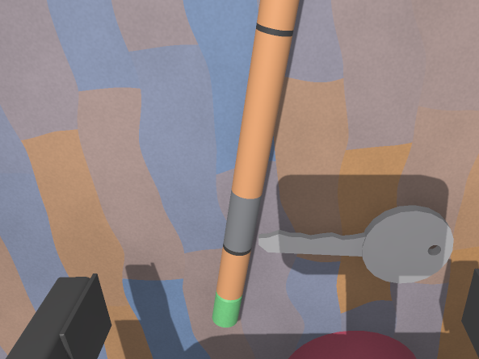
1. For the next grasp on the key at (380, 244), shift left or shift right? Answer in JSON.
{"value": "right"}
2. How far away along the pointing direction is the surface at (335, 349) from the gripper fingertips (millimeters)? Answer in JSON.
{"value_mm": 22}
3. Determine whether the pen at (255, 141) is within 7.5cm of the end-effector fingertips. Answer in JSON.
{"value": true}
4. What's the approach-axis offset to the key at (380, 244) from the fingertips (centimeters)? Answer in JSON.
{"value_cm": 2.6}
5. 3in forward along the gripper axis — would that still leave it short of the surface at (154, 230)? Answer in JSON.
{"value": false}
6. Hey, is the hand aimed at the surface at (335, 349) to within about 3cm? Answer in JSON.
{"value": false}
